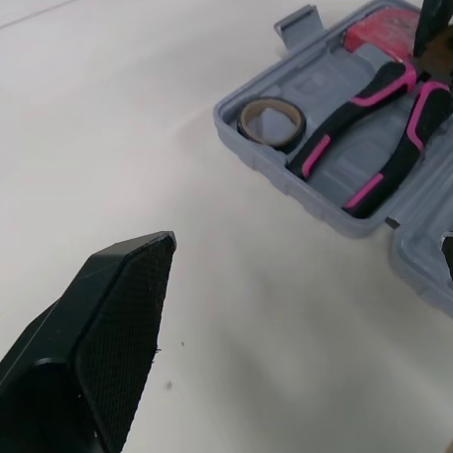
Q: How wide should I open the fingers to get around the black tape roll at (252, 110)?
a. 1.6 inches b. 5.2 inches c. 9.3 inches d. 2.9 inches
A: a
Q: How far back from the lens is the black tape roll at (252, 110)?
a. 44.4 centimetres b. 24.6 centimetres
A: b
